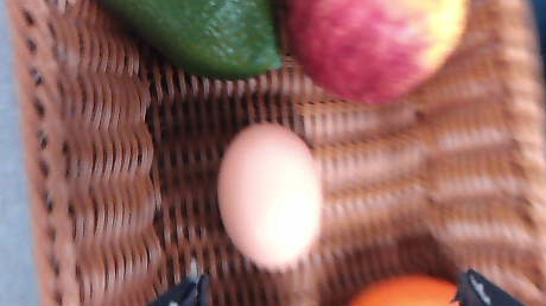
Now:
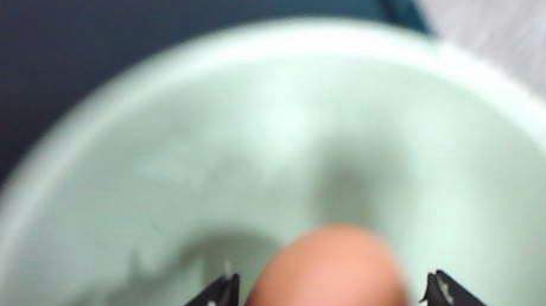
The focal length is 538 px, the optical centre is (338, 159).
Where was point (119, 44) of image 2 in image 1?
out of view
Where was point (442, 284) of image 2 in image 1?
on the gripper
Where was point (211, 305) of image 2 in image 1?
on the gripper
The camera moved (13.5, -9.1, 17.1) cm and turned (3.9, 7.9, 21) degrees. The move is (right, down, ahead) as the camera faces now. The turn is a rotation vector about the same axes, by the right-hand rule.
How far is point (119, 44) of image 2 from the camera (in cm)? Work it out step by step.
Same point in image 1: out of view, so can't triangulate
Estimated depth: about 16.2 cm
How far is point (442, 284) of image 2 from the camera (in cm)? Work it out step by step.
Same point in image 1: it moves with the camera, so can't triangulate
Estimated depth: about 11.8 cm
